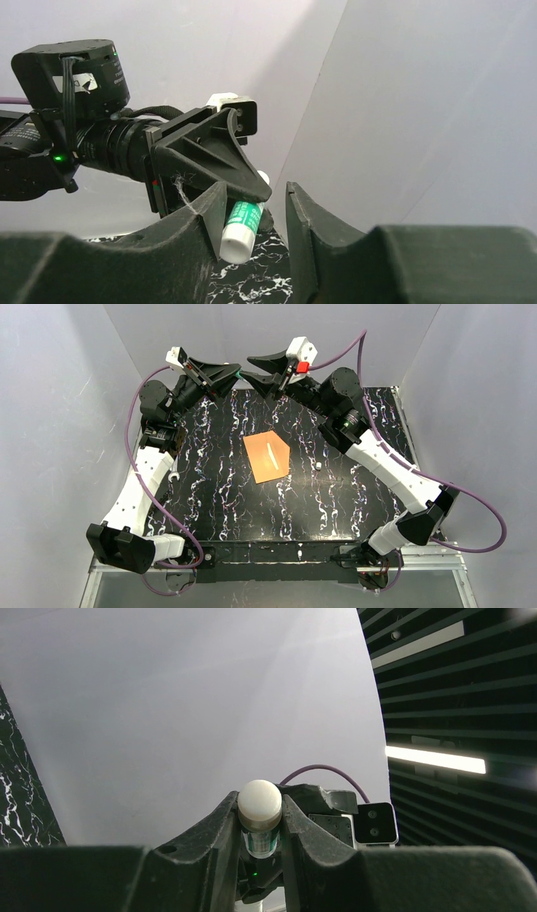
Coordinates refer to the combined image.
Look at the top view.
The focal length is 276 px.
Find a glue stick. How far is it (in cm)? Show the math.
Pixel: (242, 223)
Endpoints: (231, 262), (247, 202)
Apparent span = √((247 - 231)² + (262 - 202)²) = 62 px
Actual span ≈ 3.7 cm
Depth = focal length · actual span / apparent span = 276 · 3.7 / 62 = 16.5 cm
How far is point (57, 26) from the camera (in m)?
0.479
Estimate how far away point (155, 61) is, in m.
0.583
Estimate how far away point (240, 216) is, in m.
0.162
